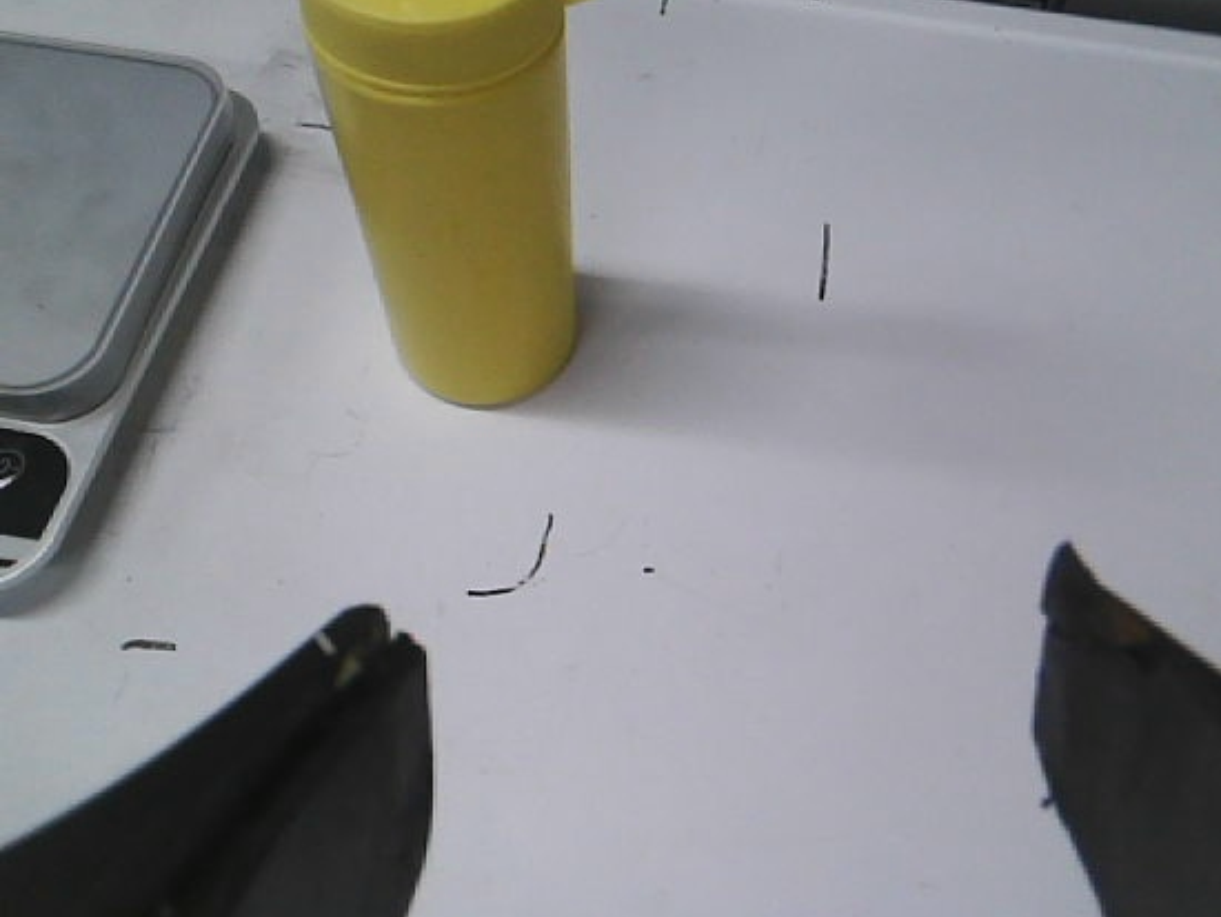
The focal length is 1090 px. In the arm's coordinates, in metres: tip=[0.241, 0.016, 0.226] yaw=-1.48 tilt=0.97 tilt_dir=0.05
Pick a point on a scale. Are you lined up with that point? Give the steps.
Scale: pixel (125, 147)
Spot straight below the gripper: below the image
Offset right in the image ≈ -0.192 m
Offset up in the image ≈ 0.238 m
Image right, in the arm's axes = (cos(yaw), sin(yaw)) = (cos(-1.48), sin(-1.48)) = (0.091, -0.996)
Image up, in the arm's axes = (-sin(yaw), cos(yaw)) = (0.996, 0.091)
Move = offset right · image right + offset up · image up = -0.192 · (0.091, -0.996) + 0.238 · (0.996, 0.091) = (0.220, 0.213) m
Target = tip + move = (0.241, 0.016) + (0.220, 0.213) = (0.461, 0.229) m
Distance to move = √(0.220² + 0.213²) = 0.306 m
Lined up (within 0.02 m)? 0.306 ≥ 0.02, so no
